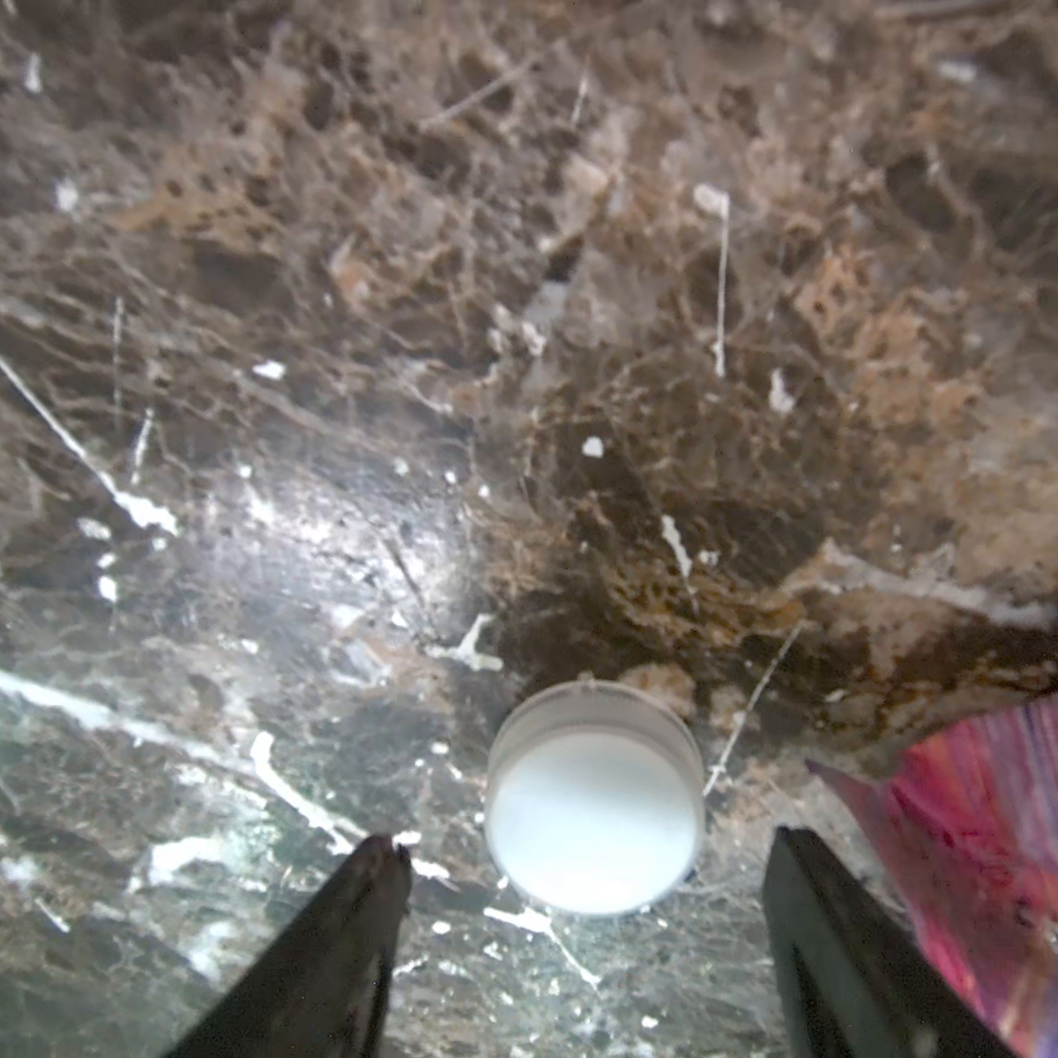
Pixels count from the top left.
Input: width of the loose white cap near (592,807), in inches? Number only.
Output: 1.5
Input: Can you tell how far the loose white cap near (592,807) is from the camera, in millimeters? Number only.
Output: 104
